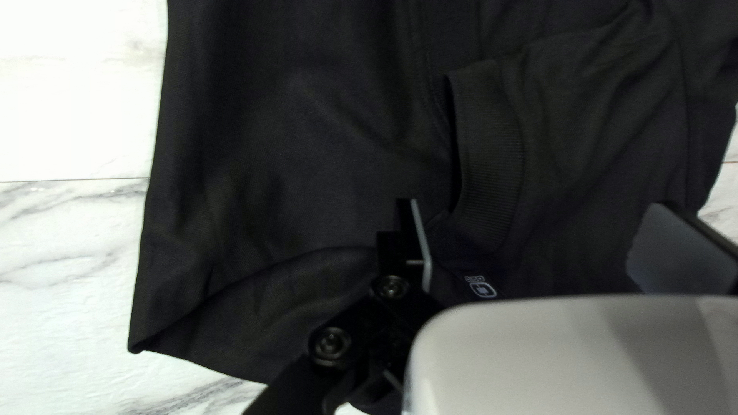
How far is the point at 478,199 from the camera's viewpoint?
186 millimetres

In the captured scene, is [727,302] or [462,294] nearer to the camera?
[727,302]

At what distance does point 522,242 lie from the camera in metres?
0.206

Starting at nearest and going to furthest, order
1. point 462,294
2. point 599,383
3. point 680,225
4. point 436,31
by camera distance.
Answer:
point 599,383 < point 680,225 < point 436,31 < point 462,294

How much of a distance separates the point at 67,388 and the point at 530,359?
24.2 centimetres

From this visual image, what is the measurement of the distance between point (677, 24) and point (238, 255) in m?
0.253

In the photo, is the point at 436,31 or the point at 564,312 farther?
the point at 436,31

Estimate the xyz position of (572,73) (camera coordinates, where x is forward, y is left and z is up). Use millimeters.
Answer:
(209, -109, 69)

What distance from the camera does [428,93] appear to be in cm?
19.8

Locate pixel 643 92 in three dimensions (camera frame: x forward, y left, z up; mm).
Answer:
(216, -151, 62)

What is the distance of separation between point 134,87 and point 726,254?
8.40 inches

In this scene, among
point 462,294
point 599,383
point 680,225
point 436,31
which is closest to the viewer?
point 599,383

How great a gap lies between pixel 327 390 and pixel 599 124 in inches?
7.72

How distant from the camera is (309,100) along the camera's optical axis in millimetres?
179

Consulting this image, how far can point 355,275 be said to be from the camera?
0.219 meters

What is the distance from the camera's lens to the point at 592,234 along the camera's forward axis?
24.6cm

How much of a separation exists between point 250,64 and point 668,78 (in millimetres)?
217

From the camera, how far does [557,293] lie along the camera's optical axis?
9.73 inches

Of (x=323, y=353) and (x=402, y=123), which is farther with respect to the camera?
(x=402, y=123)

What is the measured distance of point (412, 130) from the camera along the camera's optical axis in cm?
19.5

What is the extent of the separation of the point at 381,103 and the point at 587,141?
4.31 inches

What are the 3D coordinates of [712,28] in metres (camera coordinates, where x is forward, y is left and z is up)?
(0.216, -0.188, 0.096)

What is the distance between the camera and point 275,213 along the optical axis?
0.198 m
